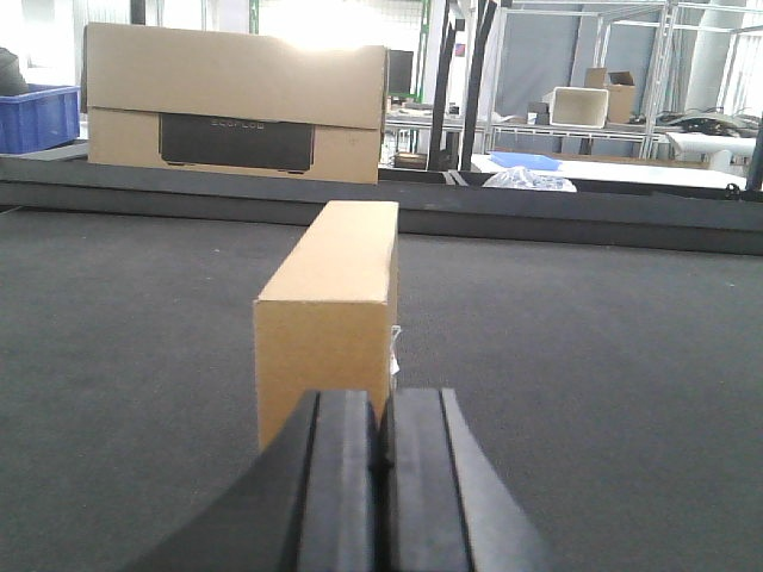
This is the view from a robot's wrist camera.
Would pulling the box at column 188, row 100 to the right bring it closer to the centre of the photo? yes
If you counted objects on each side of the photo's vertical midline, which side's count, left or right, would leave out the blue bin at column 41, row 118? right
